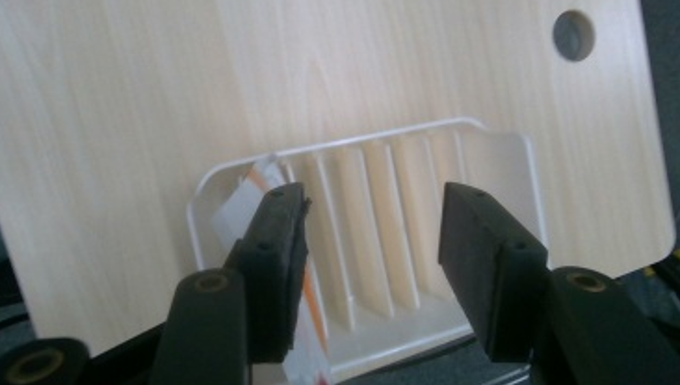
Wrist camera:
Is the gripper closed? No, its two fingers are apart.
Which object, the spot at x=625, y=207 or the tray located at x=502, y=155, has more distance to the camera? The spot at x=625, y=207.
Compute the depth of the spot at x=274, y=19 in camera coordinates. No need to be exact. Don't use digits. Three hundred twenty-eight millimetres.
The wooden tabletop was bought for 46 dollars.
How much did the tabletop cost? 46 dollars
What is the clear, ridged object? A plastic divided tray
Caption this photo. Robot gripper above a table
